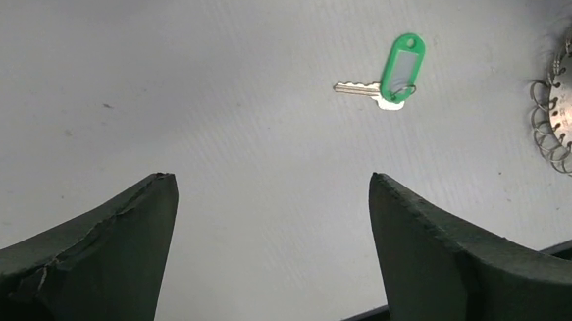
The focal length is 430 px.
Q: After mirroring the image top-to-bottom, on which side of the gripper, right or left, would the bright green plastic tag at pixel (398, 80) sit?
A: right
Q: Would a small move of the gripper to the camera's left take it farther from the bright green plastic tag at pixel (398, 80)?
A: yes
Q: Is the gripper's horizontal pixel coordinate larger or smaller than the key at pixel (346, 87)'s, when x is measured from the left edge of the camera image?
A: smaller
